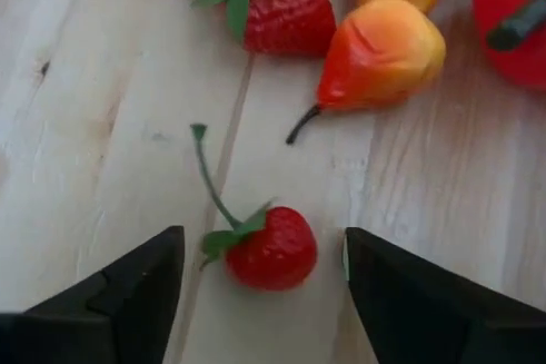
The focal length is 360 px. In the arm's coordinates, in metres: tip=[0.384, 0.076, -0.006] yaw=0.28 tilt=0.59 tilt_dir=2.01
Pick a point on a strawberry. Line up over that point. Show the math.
Strawberry: pixel (268, 245)
Spot straight below the gripper: (266, 241)
Gap right in the picture ~ 0.002 m
Gap up in the picture ~ -0.002 m
Picture right, in the arm's axes = (cos(yaw), sin(yaw)) = (cos(0.28), sin(0.28)) = (0.961, 0.276)
Picture up, in the arm's axes = (-sin(yaw), cos(yaw)) = (-0.276, 0.961)
Move = gap right * picture right + gap up * picture up = 0.002 * (0.961, 0.276) + (-0.002) * (-0.276, 0.961) = (0.002, -0.001) m
New position = tip + move = (0.384, 0.076) + (0.002, -0.001) = (0.386, 0.075) m
Distance to move = sqrt(0.002**2 + (-0.001)**2) = 0.002 m
Lined up before the move (within 0.02 m)? 0.002 < 0.02, so yes
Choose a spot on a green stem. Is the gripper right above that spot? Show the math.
Green stem: pixel (199, 128)
Spot straight below the gripper: (266, 241)
Gap right in the picture ~ -0.021 m
Gap up in the picture ~ 0.038 m
Picture right, in the arm's axes = (cos(yaw), sin(yaw)) = (cos(0.28), sin(0.28)) = (0.961, 0.276)
Picture up, in the arm's axes = (-sin(yaw), cos(yaw)) = (-0.276, 0.961)
Move = gap right * picture right + gap up * picture up = -0.021 * (0.961, 0.276) + 0.038 * (-0.276, 0.961) = (-0.031, 0.031) m
New position = tip + move = (0.384, 0.076) + (-0.031, 0.031) = (0.353, 0.107) m
Distance to move = sqrt((-0.031)**2 + 0.031**2) = 0.044 m
Lined up (within 0.02 m)? 0.044 >= 0.02, so no
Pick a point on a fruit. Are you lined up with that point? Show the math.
Fruit: pixel (387, 50)
Spot straight below the gripper: (266, 241)
Gap right in the picture ~ 0.034 m
Gap up in the picture ~ 0.049 m
Picture right, in the arm's axes = (cos(yaw), sin(yaw)) = (cos(0.28), sin(0.28)) = (0.961, 0.276)
Picture up, in the arm's axes = (-sin(yaw), cos(yaw)) = (-0.276, 0.961)
Move = gap right * picture right + gap up * picture up = 0.034 * (0.961, 0.276) + 0.049 * (-0.276, 0.961) = (0.019, 0.056) m
New position = tip + move = (0.384, 0.076) + (0.019, 0.056) = (0.403, 0.132) m
Distance to move = sqrt(0.019**2 + 0.056**2) = 0.059 m
Lined up (within 0.02 m)? 0.059 >= 0.02, so no
